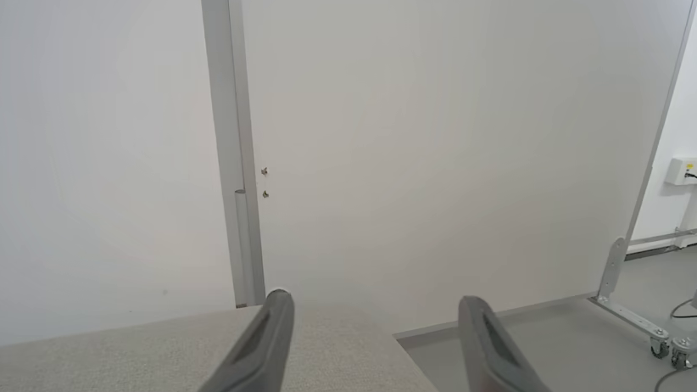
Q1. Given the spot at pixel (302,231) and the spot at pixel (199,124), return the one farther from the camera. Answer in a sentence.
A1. Between the spot at pixel (302,231) and the spot at pixel (199,124), the more distant from the lens is the spot at pixel (302,231).

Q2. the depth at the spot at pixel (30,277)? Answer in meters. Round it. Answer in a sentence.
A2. The depth at the spot at pixel (30,277) is 0.55 metres.

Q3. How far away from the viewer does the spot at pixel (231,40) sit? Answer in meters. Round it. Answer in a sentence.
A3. The z-distance from the camera to the spot at pixel (231,40) is 0.58 metres.

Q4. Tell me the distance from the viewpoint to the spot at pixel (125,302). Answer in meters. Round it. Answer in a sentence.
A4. The z-distance from the camera to the spot at pixel (125,302) is 0.61 metres.

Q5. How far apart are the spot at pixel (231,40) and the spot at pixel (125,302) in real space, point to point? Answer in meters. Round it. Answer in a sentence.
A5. Measured point to point, the spot at pixel (231,40) and the spot at pixel (125,302) are 0.40 metres apart.

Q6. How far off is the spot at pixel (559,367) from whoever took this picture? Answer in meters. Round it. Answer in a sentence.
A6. The depth at the spot at pixel (559,367) is 0.90 metres.

